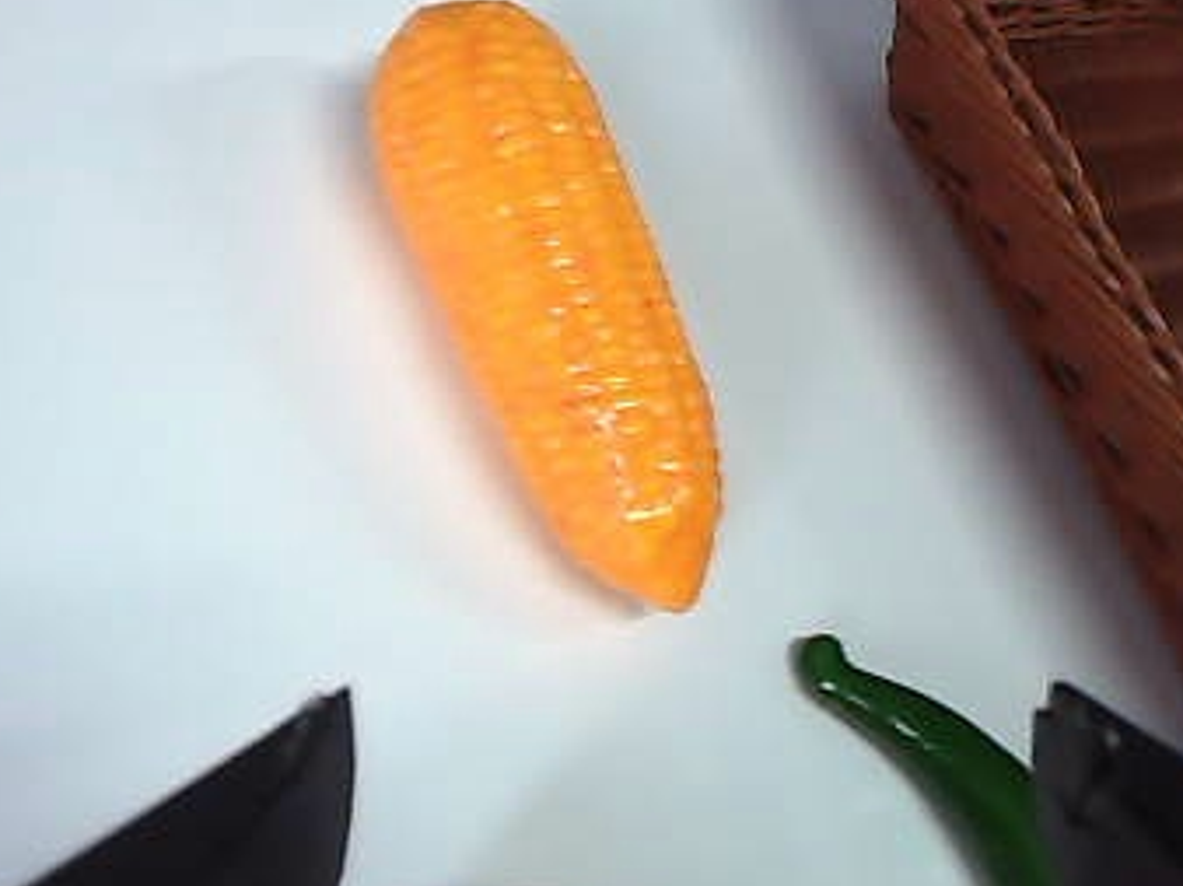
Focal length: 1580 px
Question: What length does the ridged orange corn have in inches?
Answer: roughly 5.3 inches

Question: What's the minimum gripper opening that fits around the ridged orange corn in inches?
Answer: roughly 1.7 inches

